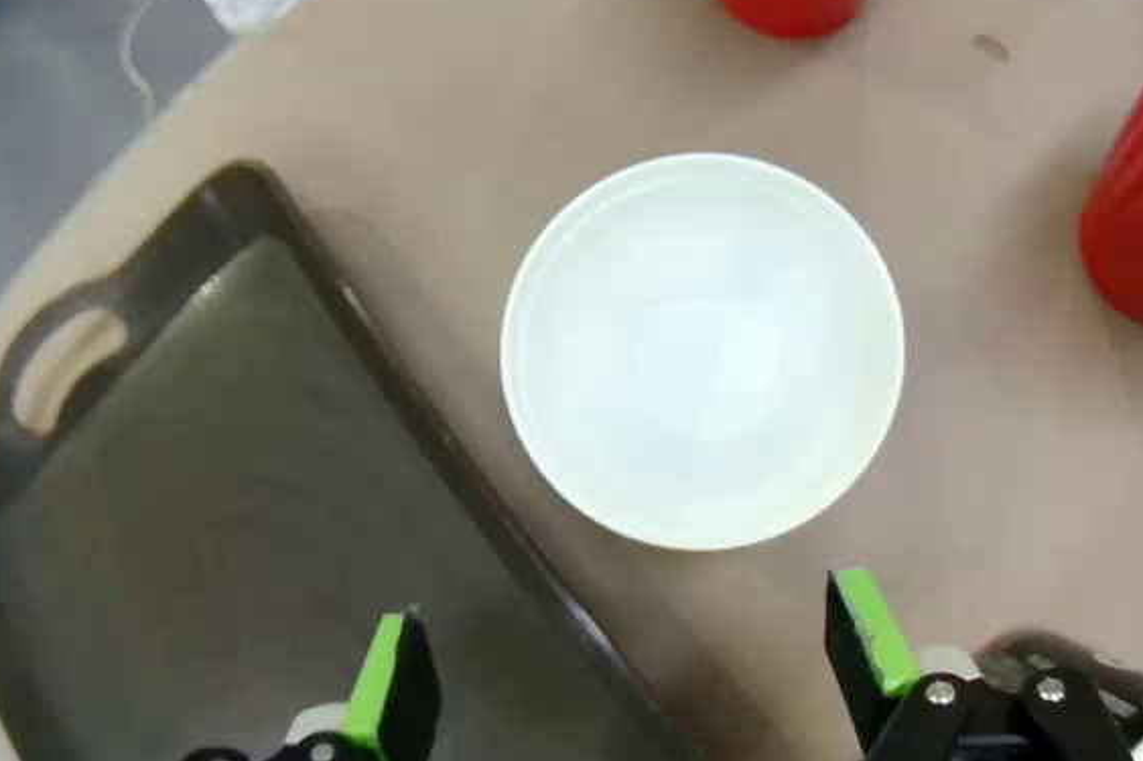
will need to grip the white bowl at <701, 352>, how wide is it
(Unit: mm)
In reality, the white bowl at <701, 352> is 111 millimeters wide.
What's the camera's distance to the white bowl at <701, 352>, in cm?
The white bowl at <701, 352> sits 20.6 centimeters from the camera.
